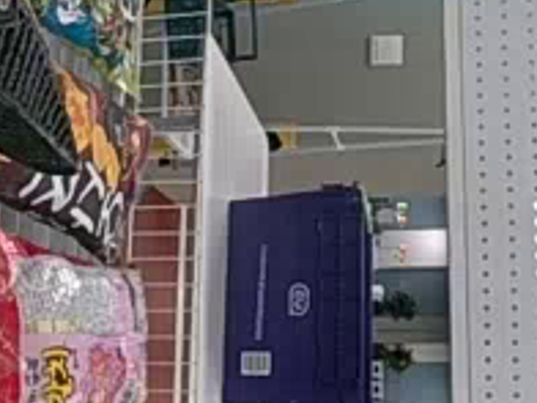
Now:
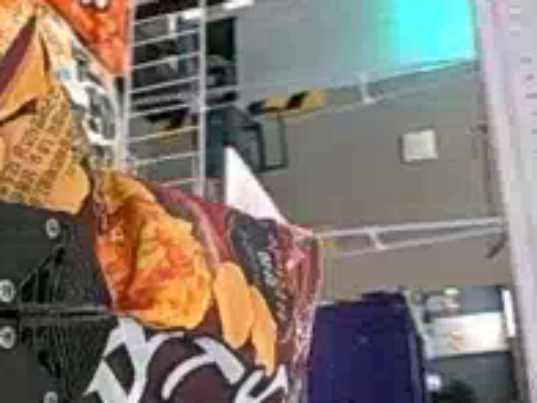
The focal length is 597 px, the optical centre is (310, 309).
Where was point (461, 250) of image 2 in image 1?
[414, 160]
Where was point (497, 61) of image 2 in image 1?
out of view
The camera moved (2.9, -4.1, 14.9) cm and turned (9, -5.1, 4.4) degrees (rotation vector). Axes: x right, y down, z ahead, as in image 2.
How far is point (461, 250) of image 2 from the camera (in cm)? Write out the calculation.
Same point in image 1: (414, 160)
Lens distortion: small
Corrected for the turn = (414, 160) rotated by (-9, 5.1, -4.4) degrees = (458, 245)
Parallax in y = 245 - 250 = -5 px, too small to triangulate
Depth ≈ 262.7 cm
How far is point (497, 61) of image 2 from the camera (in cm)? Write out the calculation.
Same point in image 1: out of view, so can't triangulate
Depth ≈ 52.1 cm
